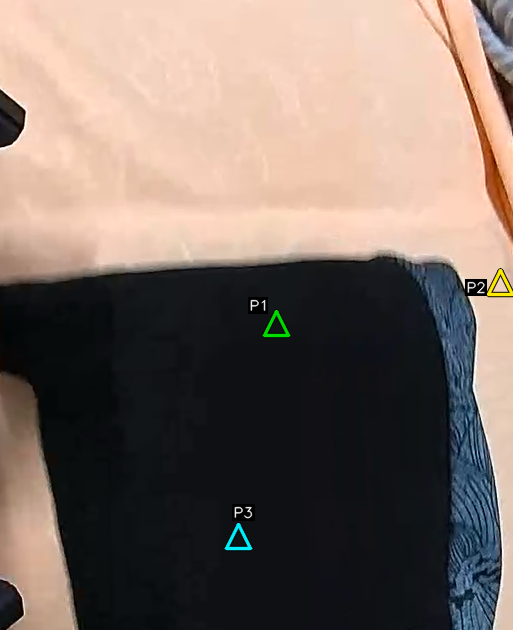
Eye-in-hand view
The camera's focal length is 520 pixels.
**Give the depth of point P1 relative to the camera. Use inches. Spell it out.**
seven inches

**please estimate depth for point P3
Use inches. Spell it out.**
seven inches

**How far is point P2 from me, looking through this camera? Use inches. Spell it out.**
fourteen inches

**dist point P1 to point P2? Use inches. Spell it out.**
ten inches

